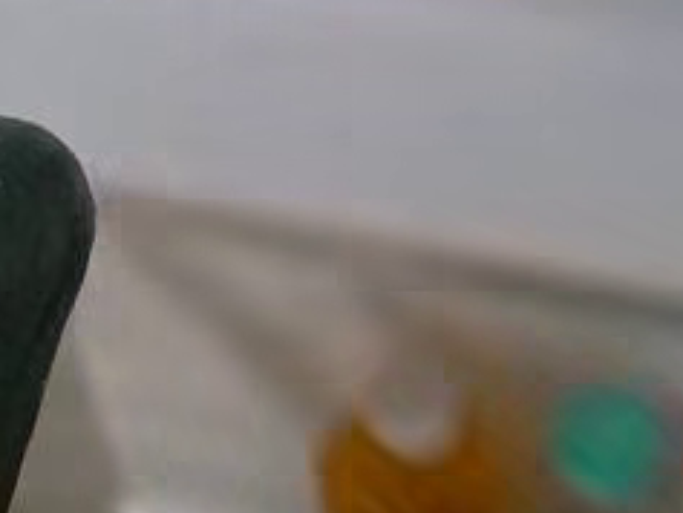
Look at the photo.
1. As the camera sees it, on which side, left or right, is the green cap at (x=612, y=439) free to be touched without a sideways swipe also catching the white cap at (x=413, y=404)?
Right
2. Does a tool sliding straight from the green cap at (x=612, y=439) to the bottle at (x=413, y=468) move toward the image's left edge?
Yes
